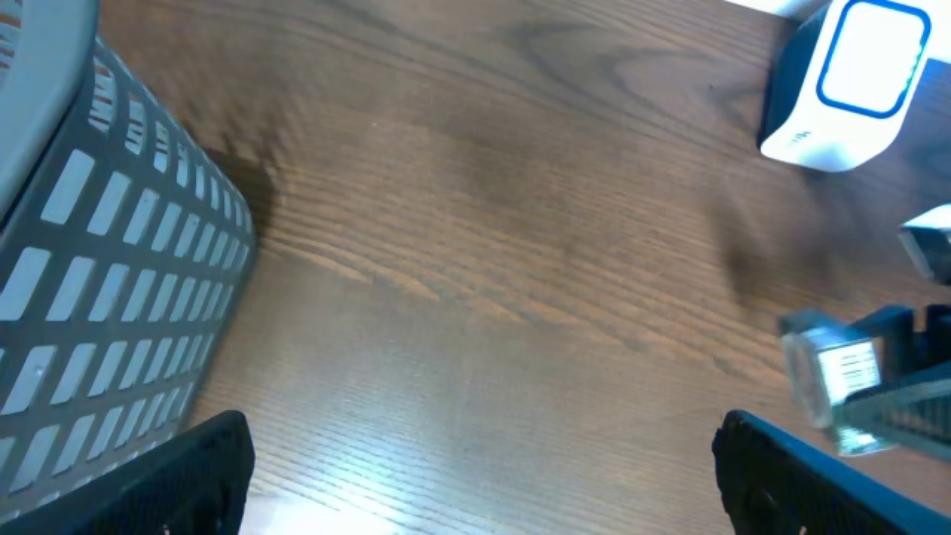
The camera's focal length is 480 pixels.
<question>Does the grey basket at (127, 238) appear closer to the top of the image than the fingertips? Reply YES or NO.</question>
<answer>YES.</answer>
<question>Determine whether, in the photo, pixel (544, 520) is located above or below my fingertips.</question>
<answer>Below.</answer>
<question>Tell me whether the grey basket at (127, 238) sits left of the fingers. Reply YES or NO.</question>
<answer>YES.</answer>
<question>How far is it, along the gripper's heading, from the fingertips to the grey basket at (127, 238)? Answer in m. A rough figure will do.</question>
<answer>0.12</answer>
